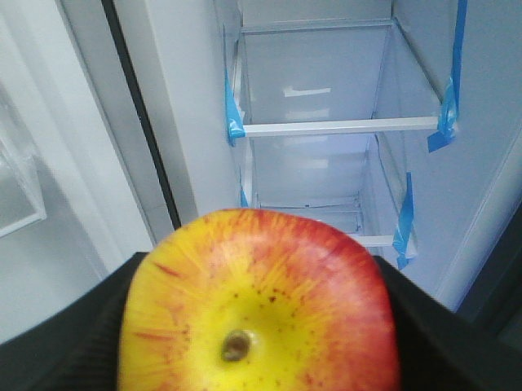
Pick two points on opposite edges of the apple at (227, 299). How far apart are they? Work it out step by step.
Physical size ≈ 5.6 cm
Endpoints: (127, 299), (388, 299)
Size in pixels = 388 - 127 = 261 px
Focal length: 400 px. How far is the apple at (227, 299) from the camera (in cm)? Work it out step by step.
Depth = focal length × physical size / size in pixels = 400 × 5.6 / 261 = 8.6 cm
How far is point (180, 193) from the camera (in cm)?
32.6
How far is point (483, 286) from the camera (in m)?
0.46
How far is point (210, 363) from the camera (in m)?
0.06
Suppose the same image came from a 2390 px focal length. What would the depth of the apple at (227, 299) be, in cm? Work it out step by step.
Depth = focal length × physical size / size in pixels = 2390 × 5.6 / 261 = 51.3 cm
